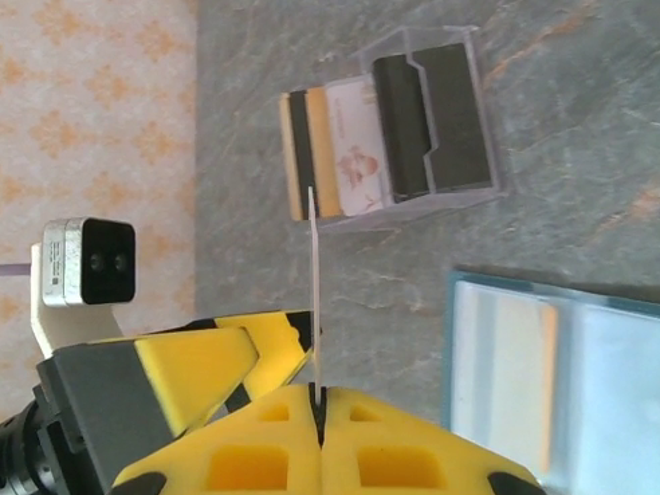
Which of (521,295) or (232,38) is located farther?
(232,38)

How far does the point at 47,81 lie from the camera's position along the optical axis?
63.4 centimetres

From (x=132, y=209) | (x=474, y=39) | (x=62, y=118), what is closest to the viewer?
(x=474, y=39)

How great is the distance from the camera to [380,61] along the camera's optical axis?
30.8 centimetres

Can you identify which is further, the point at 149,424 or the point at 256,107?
the point at 256,107

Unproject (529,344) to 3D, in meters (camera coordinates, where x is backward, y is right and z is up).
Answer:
(-0.271, 0.101, -0.049)

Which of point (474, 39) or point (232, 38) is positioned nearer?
point (474, 39)

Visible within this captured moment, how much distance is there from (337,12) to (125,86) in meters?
0.389

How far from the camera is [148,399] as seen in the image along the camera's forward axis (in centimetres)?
17.6

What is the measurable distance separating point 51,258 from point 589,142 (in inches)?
10.41

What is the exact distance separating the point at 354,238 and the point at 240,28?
30.1 centimetres

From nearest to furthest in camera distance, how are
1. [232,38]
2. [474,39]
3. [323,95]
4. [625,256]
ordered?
[625,256]
[474,39]
[323,95]
[232,38]

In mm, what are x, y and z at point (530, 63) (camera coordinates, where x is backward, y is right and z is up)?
(-279, 109, 100)

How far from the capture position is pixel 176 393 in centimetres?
17.7

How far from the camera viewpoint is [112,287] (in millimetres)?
261

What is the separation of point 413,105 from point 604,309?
145 millimetres

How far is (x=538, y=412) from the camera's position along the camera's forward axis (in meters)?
0.269

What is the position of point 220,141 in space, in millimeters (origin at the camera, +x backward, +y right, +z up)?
(-607, -128, 124)

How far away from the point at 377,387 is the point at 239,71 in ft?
1.204

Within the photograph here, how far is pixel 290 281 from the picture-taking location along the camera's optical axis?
486 millimetres

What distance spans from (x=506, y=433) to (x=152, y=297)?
560 mm

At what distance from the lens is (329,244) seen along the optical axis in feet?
1.431

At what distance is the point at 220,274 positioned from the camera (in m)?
0.613
